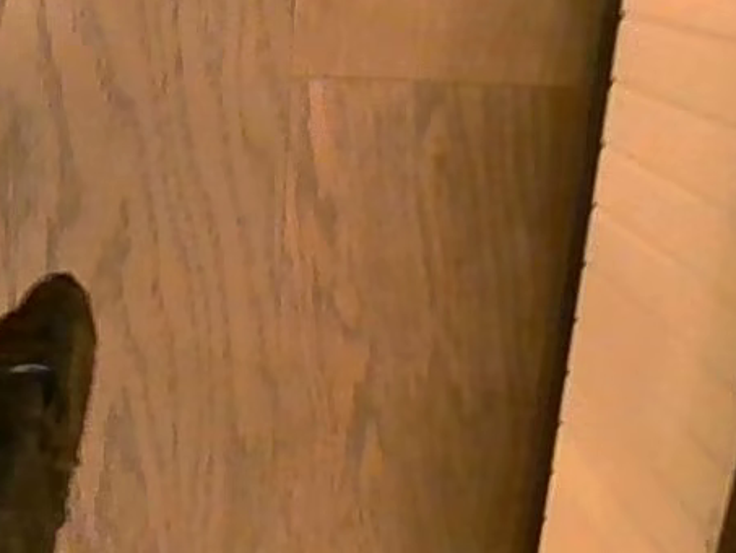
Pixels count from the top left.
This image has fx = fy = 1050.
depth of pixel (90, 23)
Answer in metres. It's about 0.422 m away.
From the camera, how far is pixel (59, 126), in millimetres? Roughly 431 mm.
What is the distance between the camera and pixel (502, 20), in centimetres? 46.3 cm or so.
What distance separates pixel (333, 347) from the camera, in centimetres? It's roughly 49.4 cm from the lens.
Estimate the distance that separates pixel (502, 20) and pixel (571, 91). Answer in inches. My estimate is 1.8 in.
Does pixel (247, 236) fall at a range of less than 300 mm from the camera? No
